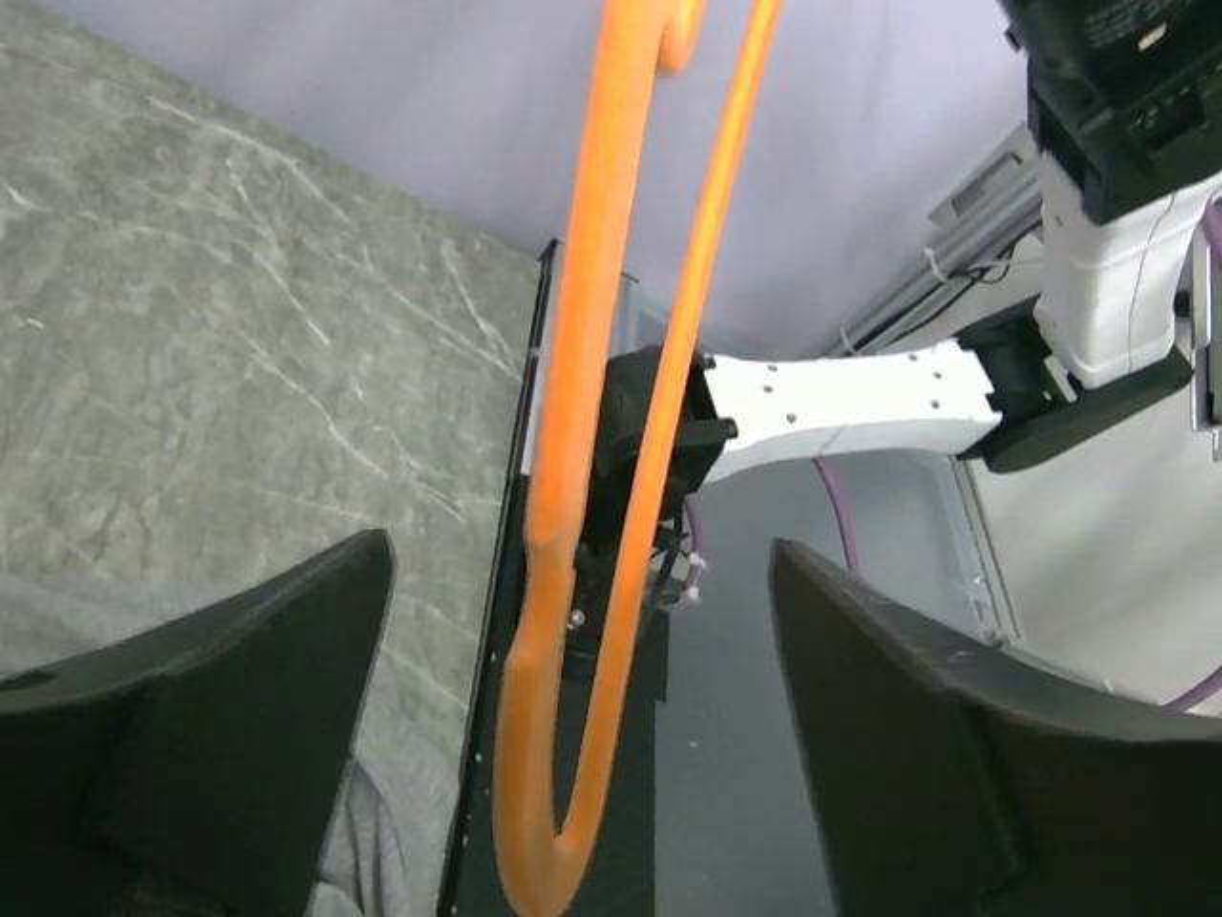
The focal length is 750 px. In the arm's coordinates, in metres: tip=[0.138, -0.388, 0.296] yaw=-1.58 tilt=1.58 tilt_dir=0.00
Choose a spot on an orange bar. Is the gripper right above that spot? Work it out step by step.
Orange bar: at (646, 37)
Where the gripper would land: (284, 843)
Error right in the image ≈ -0.038 m, ignoring height (the point only appears right of the landing spot because of the viewpoint)
Error up in the image ≈ 0.010 m
Image right, in the arm's axes = (cos(yaw), sin(yaw)) = (cos(-1.58), sin(-1.58)) = (-0.009, -1.000)
Image up, in the arm's axes = (-sin(yaw), cos(yaw)) = (1.000, -0.009)
Move = error right × image right + error up × image up = -0.038 × (-0.009, -1.000) + 0.010 × (1.000, -0.009) = (0.010, 0.038) m
Goal = tip + move = (0.138, -0.388) + (0.010, 0.038) = (0.148, -0.350) m
Distance to move = √(0.010² + 0.038²) = 0.039 m
Lined up (within 0.02 m)? 0.039 ≥ 0.02, so no
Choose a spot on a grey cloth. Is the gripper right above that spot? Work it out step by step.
Grey cloth: at (384, 858)
Where the gripper would land: (284, 843)
Error right in the image ≈ 0.039 m
Error up in the image ≈ -0.006 m
Image right, in the arm's axes = (cos(yaw), sin(yaw)) = (cos(-1.58), sin(-1.58)) = (-0.009, -1.000)
Image up, in the arm's axes = (-sin(yaw), cos(yaw)) = (1.000, -0.009)
Move = error right × image right + error up × image up = 0.039 × (-0.009, -1.000) + (-0.006) × (1.000, -0.009) = (-0.006, -0.039) m
Goal = tip + move = (0.138, -0.388) + (-0.006, -0.039) = (0.132, -0.427) m
Distance to move = √((-0.006)² + (-0.039)²) = 0.039 m
Lined up (within 0.02 m)? 0.039 ≥ 0.02, so no
